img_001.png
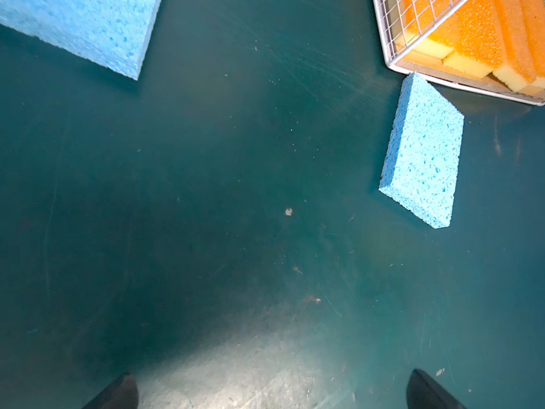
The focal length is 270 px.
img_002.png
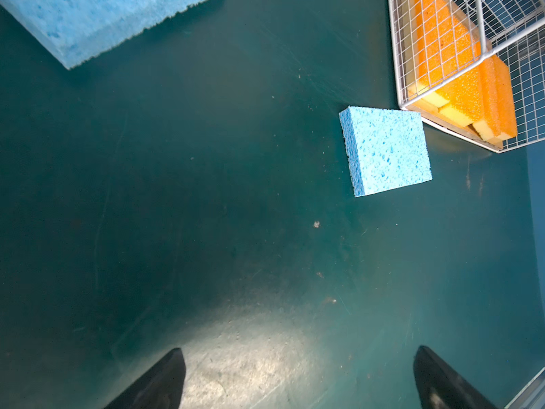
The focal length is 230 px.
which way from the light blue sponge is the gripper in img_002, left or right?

left

